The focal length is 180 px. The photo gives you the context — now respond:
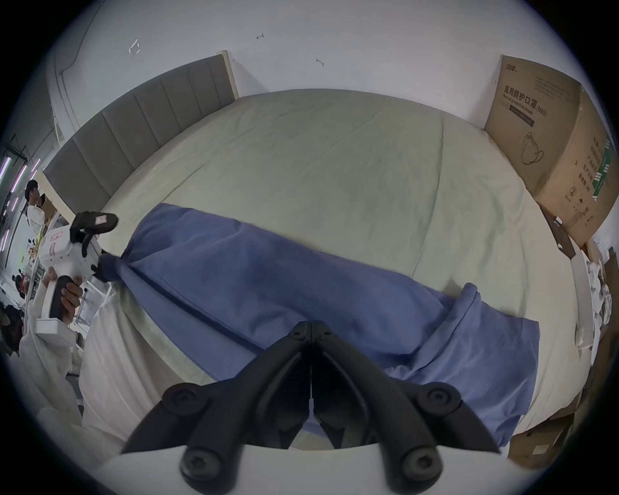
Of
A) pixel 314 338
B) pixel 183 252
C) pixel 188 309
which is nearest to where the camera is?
pixel 314 338

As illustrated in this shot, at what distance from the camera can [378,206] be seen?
241 mm

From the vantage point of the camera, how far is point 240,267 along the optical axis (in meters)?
0.190

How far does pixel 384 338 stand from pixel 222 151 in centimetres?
49.1

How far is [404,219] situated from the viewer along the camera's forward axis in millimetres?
224

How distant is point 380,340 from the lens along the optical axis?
0.146 metres

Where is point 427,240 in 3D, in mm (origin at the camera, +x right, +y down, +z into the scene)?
(152, -10, 205)

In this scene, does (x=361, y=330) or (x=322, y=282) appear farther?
(x=322, y=282)

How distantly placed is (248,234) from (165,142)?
0.860m

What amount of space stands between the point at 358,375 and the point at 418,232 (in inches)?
8.34

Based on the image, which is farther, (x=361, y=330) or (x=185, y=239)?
(x=185, y=239)

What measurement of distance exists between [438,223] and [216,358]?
12.57 inches

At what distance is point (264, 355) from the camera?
6.8cm

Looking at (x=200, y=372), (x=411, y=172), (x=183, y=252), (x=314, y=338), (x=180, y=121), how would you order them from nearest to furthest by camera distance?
(x=314, y=338)
(x=200, y=372)
(x=183, y=252)
(x=411, y=172)
(x=180, y=121)

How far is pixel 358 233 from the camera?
21.9 centimetres

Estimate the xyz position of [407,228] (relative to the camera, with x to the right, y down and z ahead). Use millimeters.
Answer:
(127, -25, 216)

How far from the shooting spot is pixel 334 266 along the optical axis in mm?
189

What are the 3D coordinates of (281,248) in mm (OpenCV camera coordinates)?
(-31, 1, 203)

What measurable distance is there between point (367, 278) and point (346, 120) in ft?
1.514

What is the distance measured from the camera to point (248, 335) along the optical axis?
15.2 centimetres

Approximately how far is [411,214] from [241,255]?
0.229m

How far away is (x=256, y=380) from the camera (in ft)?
0.172

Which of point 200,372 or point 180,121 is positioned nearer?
point 200,372
